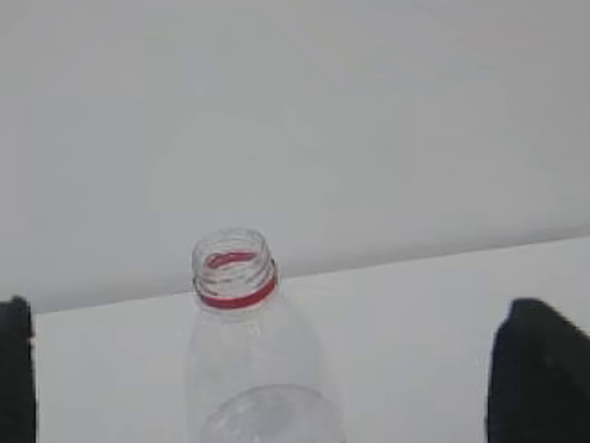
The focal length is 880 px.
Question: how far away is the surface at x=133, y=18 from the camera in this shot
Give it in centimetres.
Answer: 55.2 cm.

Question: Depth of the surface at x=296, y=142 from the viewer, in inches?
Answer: I'd estimate 24.1 in.

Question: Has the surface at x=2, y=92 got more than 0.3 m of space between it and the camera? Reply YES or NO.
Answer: YES

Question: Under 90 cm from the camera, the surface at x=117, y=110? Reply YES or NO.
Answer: YES

